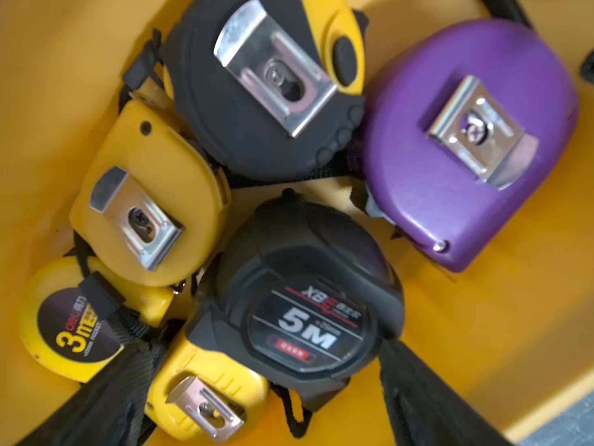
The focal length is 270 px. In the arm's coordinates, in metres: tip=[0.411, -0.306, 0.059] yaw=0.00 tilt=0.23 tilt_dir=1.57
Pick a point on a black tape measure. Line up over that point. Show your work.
Black tape measure: pixel (300, 291)
Where the gripper would land: (257, 359)
Offset right in the picture ≈ 0.014 m
Offset up in the picture ≈ 0.025 m
Picture right, in the arm's axes = (cos(yaw), sin(yaw)) = (cos(0.00), sin(0.00)) = (1.000, 0.000)
Picture up, in the arm's axes = (-sin(yaw), cos(yaw)) = (0.000, 1.000)
Move = offset right × picture right + offset up × picture up = 0.014 × (1.000, 0.000) + 0.025 × (0.000, 1.000) = (0.014, 0.025) m
Goal = tip + move = (0.411, -0.306) + (0.014, 0.025) = (0.425, -0.281) m
Length of the move = √(0.014² + 0.025²) = 0.029 m
Lined up before the move (within 0.02 m)? 0.029 ≥ 0.02, so no
